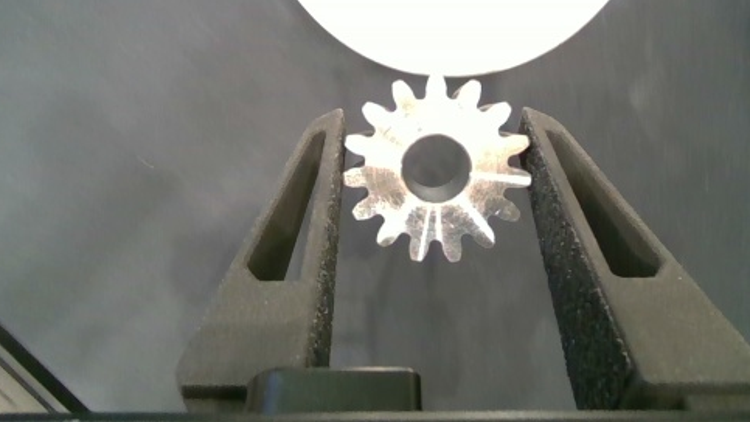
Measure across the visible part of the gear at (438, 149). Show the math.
Actual size ≈ 3.6 cm
Edges: (435, 239), (442, 76)
Apparent size = √((442 − 435)² + (239 − 76)²) = 163 px
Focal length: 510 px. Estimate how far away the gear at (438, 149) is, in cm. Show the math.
Distance from the camera = focal length × actual size ÷ apparent size = 510 × 3.6 ÷ 163 = 11.3 cm
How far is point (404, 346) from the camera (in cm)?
20.9
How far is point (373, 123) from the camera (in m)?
0.109
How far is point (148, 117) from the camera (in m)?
0.207
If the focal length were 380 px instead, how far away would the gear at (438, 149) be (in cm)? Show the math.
Distance from the camera = focal length × actual size ÷ apparent size = 380 × 3.6 ÷ 163 = 8.4 cm
